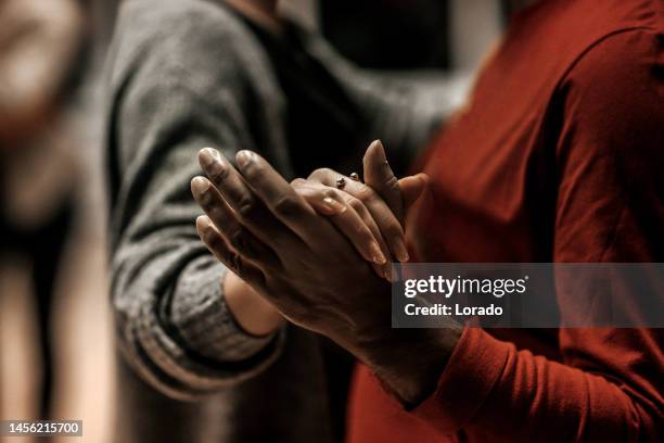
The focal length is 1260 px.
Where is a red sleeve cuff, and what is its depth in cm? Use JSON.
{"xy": [464, 381], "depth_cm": 90.4}
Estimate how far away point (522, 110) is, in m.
1.012
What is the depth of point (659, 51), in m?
0.940
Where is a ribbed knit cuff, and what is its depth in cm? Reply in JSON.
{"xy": [211, 316], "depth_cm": 104.4}
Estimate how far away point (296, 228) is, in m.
0.836
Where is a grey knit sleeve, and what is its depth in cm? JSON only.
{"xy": [167, 214], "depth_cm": 108.2}
